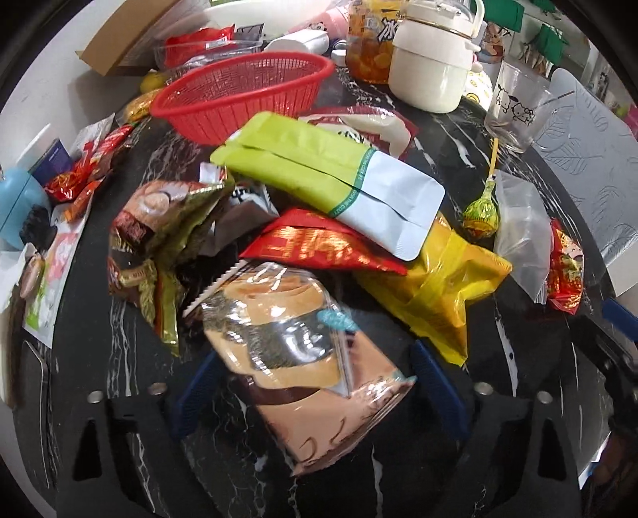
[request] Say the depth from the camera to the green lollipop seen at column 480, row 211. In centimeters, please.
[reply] 13.1 centimeters
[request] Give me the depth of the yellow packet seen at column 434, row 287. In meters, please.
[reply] 0.098 meters
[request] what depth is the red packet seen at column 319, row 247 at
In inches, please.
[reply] 4.3 inches
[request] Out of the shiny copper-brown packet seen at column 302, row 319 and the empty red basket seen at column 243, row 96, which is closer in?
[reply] the shiny copper-brown packet
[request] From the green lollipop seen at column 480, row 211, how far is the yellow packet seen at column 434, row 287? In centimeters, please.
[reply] 7.8 centimeters
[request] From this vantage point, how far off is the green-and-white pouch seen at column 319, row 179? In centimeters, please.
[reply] 11.5 centimeters
